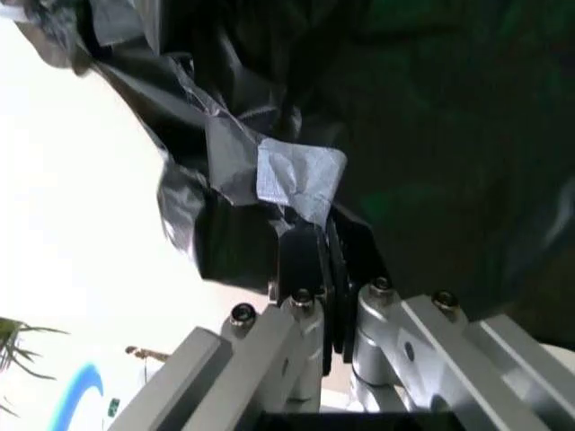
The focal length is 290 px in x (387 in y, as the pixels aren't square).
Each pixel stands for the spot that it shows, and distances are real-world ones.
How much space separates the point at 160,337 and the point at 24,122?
0.35 metres

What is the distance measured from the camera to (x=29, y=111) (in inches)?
11.28

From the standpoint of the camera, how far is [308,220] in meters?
0.13

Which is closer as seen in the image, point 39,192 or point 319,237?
point 319,237

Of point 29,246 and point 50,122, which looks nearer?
point 50,122

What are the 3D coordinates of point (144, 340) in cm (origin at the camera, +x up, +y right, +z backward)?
(-18.2, -27.5, -56.7)

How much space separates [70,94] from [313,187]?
267 millimetres

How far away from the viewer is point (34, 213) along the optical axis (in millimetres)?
374

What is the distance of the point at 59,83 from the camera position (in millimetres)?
264

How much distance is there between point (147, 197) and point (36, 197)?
151 mm

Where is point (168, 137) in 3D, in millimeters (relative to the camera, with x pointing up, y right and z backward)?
(40, -79, -198)

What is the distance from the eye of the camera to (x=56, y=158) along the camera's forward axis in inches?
12.48

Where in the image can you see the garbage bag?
(421, 135)

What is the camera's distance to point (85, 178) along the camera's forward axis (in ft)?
1.08

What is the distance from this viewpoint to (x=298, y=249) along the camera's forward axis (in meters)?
0.12

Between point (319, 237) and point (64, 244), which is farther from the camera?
point (64, 244)

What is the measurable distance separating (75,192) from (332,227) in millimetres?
350

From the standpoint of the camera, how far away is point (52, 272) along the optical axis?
452 millimetres
